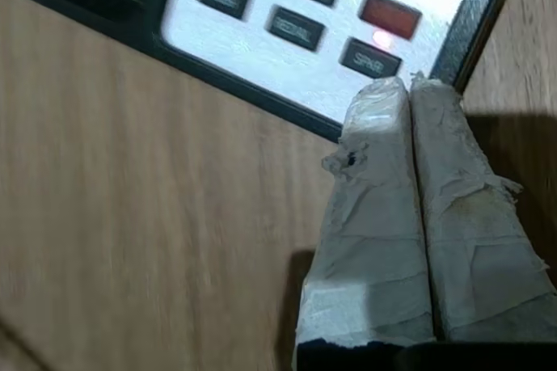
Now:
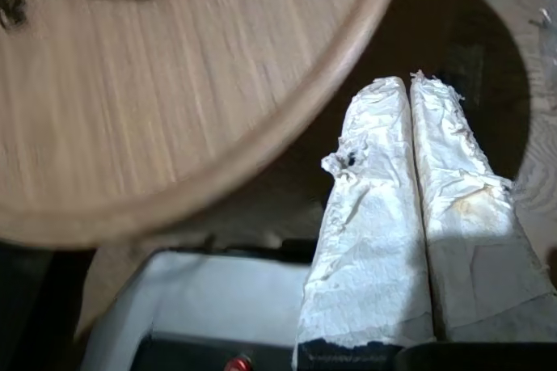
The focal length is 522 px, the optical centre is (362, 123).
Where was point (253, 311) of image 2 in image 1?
hidden
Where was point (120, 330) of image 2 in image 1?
hidden
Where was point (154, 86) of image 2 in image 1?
hidden
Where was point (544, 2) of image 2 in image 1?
out of view
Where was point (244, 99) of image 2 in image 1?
out of view
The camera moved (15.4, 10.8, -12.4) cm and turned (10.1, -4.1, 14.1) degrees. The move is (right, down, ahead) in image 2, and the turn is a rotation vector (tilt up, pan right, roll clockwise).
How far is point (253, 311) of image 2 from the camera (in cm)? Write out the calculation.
In image 1: hidden, so can't triangulate
Depth ≈ 59.5 cm
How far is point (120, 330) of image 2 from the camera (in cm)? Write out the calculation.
In image 1: hidden, so can't triangulate
Depth ≈ 63.2 cm
